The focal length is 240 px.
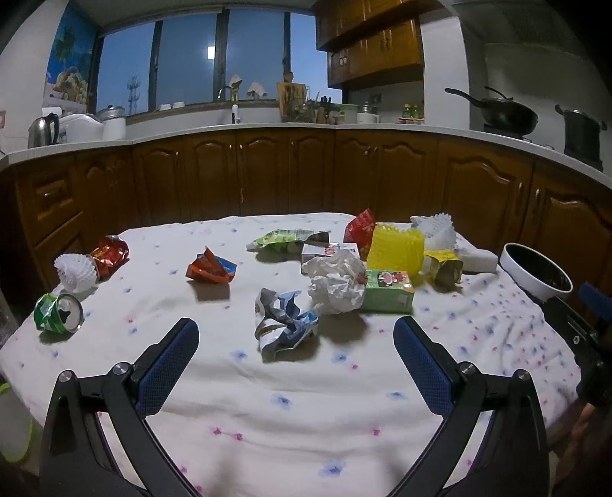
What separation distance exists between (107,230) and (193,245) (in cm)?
81.2

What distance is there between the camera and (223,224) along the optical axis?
521 millimetres

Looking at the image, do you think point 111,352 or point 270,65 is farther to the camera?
point 270,65

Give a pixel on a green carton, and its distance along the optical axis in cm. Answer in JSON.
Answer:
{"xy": [388, 291], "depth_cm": 25.5}

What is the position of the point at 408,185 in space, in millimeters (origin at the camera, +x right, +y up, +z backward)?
(559, 327, -1032)

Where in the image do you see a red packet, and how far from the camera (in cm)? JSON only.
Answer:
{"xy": [111, 252], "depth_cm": 34.8}

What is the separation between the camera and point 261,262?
373 millimetres

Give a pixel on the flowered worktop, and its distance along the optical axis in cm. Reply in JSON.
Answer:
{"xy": [306, 401], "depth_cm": 16.4}

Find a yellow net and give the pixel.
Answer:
(396, 250)

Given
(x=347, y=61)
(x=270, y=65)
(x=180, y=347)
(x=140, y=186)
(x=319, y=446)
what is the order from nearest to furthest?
(x=180, y=347), (x=319, y=446), (x=140, y=186), (x=347, y=61), (x=270, y=65)

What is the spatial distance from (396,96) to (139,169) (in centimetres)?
201.0

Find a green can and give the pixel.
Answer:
(57, 312)

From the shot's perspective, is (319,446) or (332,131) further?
(332,131)

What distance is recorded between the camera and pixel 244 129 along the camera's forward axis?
136.5cm

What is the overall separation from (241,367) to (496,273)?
419 mm

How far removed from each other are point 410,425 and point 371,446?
36 mm

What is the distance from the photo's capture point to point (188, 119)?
163.5 centimetres

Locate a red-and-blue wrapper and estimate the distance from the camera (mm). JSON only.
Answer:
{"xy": [210, 270], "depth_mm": 299}

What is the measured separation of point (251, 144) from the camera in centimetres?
142.0

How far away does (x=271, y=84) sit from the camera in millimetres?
1818

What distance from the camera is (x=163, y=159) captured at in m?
1.260

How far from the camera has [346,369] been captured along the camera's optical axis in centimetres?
19.3

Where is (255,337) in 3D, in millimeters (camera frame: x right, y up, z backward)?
(-38, -81, -214)
